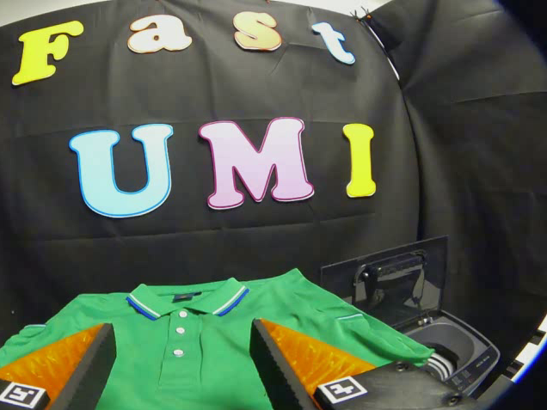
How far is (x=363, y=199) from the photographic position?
101.8cm

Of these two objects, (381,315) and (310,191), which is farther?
(310,191)

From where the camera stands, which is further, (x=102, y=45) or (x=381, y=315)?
(x=102, y=45)

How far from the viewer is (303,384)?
8.2cm

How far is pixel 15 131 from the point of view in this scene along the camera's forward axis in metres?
0.592

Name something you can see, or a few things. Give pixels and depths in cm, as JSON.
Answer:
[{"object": "green polo shirt", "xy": [184, 354], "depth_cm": 20.7}]

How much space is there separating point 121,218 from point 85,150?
270mm

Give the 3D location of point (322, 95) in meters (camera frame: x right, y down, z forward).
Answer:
(0.213, -0.457, 0.980)

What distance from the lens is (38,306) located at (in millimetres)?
627

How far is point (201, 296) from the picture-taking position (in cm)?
35.6

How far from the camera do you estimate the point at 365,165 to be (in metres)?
1.025

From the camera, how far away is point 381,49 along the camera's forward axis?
1.120 m

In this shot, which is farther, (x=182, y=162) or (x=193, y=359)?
(x=182, y=162)

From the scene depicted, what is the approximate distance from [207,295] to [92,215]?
0.587 meters

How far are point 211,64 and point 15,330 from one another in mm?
1302

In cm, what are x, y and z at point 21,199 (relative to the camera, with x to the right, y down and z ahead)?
(-76.2, -2.5, 61.1)

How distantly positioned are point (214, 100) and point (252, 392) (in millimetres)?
888

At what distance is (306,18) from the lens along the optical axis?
99.4cm
